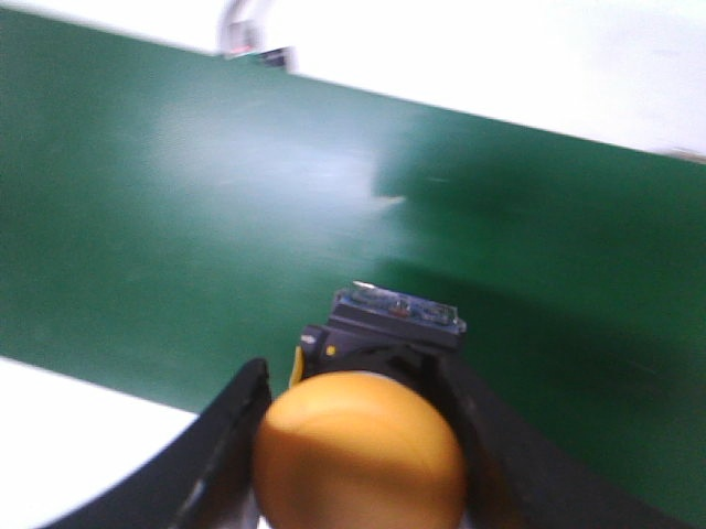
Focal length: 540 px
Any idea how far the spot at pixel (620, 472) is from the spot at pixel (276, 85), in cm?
20.6cm
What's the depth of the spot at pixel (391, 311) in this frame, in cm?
12.0cm
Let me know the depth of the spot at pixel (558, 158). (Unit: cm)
20.6cm
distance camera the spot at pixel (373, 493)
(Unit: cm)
8.4cm
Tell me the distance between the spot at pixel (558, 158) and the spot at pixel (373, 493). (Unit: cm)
16.0cm
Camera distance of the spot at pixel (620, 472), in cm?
21.8cm
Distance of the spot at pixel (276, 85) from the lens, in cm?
21.6cm
